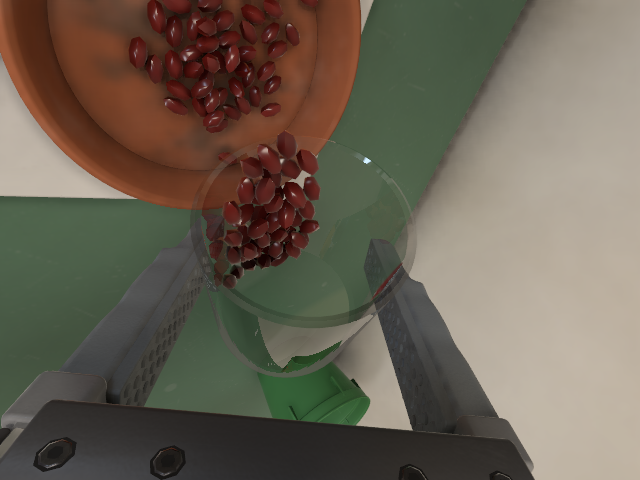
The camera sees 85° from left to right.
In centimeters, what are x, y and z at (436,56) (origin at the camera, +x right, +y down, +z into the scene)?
(9.4, -14.7, 27.8)

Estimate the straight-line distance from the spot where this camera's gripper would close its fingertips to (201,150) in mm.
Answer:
77

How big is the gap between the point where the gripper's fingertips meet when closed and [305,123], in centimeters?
8.1

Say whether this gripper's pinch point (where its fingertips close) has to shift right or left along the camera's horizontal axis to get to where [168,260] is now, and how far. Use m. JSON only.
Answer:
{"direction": "left", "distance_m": 0.040}

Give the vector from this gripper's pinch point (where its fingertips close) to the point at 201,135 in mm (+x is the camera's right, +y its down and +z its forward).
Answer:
(-52, -57, 17)

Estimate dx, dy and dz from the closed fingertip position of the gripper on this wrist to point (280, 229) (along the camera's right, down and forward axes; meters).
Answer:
(-0.006, -0.006, -0.016)

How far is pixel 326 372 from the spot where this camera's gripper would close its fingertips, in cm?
25.7

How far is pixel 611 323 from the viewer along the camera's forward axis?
27.4 centimetres

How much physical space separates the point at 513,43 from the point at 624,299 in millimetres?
240

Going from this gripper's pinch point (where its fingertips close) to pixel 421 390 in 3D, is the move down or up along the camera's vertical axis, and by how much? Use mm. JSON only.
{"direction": "down", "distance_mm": 38}

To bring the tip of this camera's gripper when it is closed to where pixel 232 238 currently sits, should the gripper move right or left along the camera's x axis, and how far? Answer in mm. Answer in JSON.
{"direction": "left", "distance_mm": 23}

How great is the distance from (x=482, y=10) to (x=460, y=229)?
0.196 meters

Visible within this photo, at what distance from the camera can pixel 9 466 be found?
4.6cm

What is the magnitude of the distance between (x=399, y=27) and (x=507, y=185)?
0.585 feet

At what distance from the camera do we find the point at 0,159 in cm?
15.0

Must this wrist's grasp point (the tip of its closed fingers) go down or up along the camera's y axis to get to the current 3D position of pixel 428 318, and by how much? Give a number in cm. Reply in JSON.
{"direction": "down", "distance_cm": 2.4}

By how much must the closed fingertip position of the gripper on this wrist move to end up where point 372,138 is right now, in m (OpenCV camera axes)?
(0.056, -0.087, 0.125)

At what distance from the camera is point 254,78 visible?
17.6 cm

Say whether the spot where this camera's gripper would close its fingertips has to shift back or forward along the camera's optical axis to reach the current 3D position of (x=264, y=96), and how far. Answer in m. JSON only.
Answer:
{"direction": "forward", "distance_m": 0.023}

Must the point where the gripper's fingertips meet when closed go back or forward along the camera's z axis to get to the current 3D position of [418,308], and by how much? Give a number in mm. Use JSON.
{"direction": "back", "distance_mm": 52}
